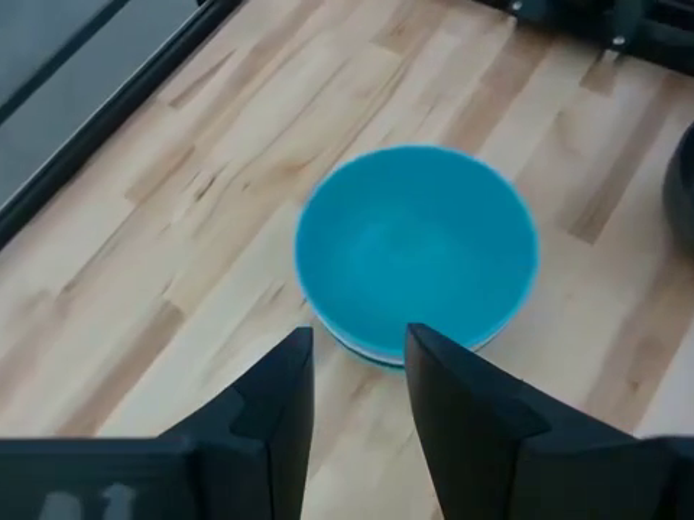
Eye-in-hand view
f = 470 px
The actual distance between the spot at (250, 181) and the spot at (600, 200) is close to 33.5 cm.
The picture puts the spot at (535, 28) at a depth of 53.1 cm.
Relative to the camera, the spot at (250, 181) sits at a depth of 48.2 cm.
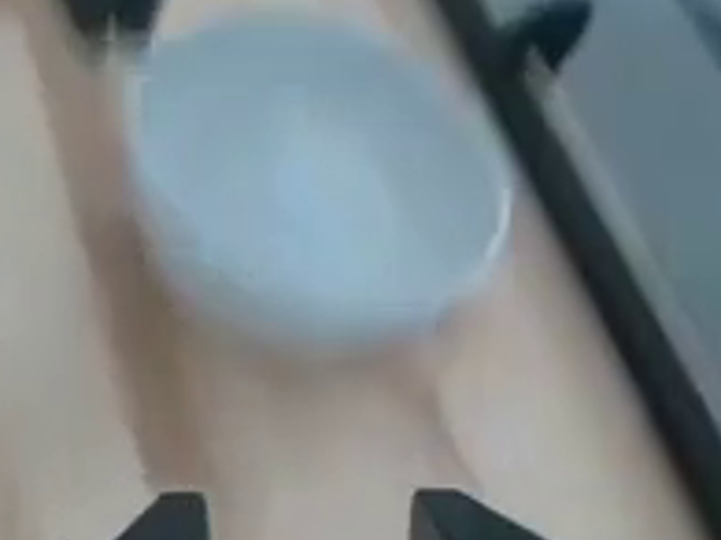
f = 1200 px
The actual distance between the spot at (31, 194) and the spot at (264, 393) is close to 12.7 cm.
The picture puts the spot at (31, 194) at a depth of 48.4 cm.
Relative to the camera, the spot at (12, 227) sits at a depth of 47.0 cm.
